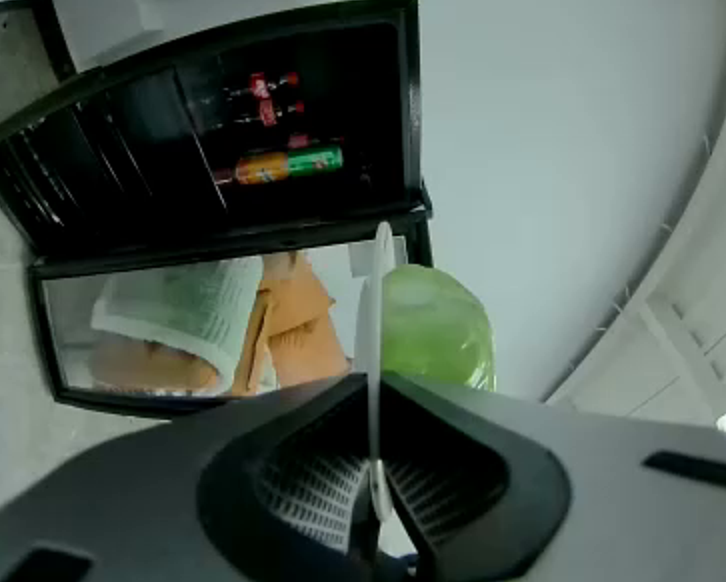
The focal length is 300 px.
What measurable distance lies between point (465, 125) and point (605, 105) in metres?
0.571

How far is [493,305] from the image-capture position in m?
1.537

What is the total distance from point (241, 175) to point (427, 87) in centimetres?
55.8

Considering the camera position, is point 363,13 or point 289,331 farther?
point 289,331

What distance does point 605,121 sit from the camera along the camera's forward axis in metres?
0.803

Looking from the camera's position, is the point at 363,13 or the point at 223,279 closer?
the point at 363,13

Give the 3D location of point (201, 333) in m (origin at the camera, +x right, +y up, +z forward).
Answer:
(-0.358, -0.105, 0.643)

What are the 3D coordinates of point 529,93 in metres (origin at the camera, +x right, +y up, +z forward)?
(0.520, 0.582, 0.718)

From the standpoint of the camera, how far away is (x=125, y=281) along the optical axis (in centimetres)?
66.4

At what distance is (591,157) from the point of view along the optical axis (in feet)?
3.007

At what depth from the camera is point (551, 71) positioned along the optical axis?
26.12 inches

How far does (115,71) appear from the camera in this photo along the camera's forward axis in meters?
0.317

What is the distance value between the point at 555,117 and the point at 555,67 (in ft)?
0.567

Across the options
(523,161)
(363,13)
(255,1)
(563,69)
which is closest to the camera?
(363,13)

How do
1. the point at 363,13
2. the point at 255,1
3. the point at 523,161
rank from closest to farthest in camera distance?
the point at 363,13 → the point at 255,1 → the point at 523,161

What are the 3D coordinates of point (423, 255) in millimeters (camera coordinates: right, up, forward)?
(123, 71, 608)

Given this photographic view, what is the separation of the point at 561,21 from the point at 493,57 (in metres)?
0.255

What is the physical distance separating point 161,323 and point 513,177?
3.778ft

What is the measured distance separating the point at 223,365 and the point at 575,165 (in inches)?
51.74

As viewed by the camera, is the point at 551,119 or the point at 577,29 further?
the point at 551,119

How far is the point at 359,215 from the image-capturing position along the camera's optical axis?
54.3cm

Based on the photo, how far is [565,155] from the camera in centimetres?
90.0

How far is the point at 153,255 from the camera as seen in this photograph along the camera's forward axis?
0.552 meters
